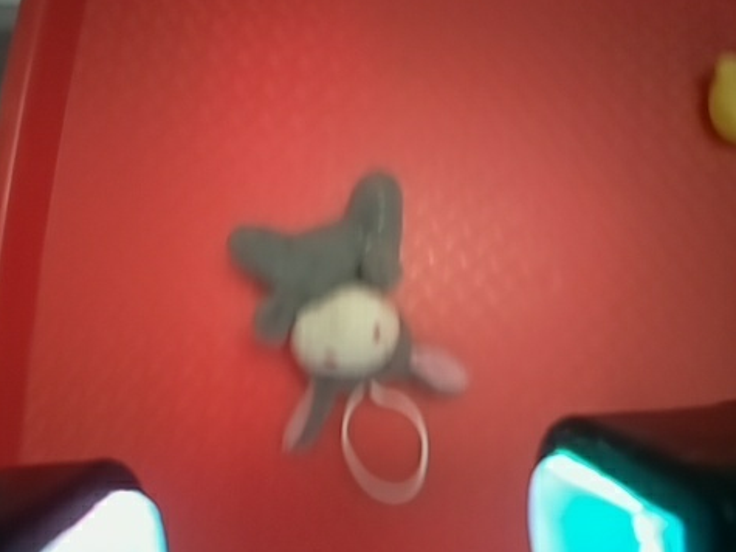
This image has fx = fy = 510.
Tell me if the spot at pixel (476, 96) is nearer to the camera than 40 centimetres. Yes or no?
yes

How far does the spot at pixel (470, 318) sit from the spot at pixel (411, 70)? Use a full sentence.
Going straight from the spot at pixel (411, 70) to the spot at pixel (470, 318) covers 9.4 centimetres.

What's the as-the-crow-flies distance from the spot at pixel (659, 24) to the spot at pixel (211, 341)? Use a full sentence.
As the crow flies, the spot at pixel (659, 24) to the spot at pixel (211, 341) is 21.1 centimetres.

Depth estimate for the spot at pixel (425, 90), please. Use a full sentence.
The spot at pixel (425, 90) lies at roughly 19.2 centimetres from the camera.

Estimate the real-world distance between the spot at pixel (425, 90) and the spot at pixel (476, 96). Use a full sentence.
The Euclidean distance from the spot at pixel (425, 90) to the spot at pixel (476, 96) measures 1.9 centimetres.

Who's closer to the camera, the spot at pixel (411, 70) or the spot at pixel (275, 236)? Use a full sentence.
The nearer to the camera, of the spot at pixel (411, 70) and the spot at pixel (275, 236), is the spot at pixel (275, 236).

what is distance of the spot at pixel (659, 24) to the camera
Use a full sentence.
In camera coordinates, the spot at pixel (659, 24) has a depth of 20.0 centimetres.

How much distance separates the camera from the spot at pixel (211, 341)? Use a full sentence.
The camera depth at the spot at pixel (211, 341) is 17.9 centimetres.

